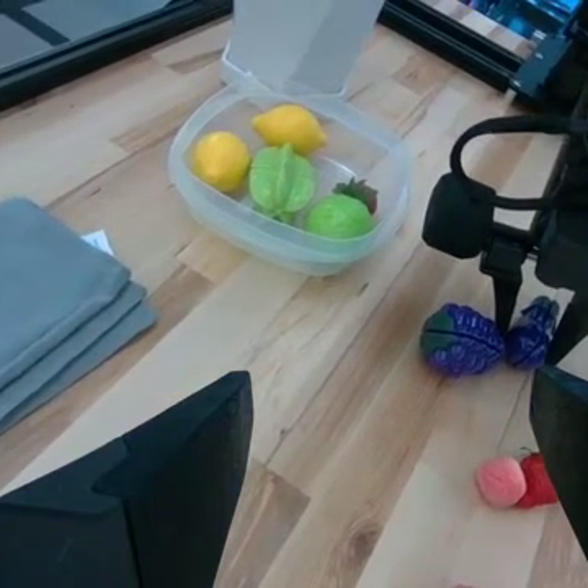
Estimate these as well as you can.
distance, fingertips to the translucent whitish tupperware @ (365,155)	0.422m
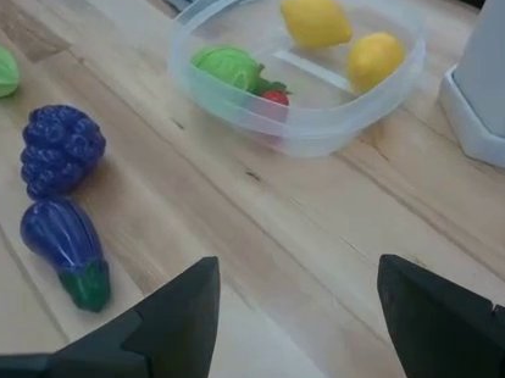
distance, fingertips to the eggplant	0.162m
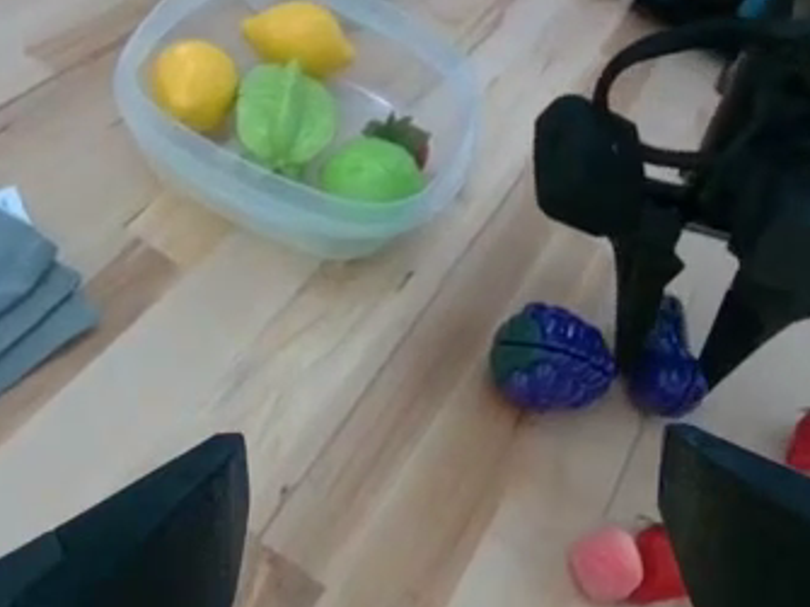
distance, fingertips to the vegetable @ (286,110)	0.299m
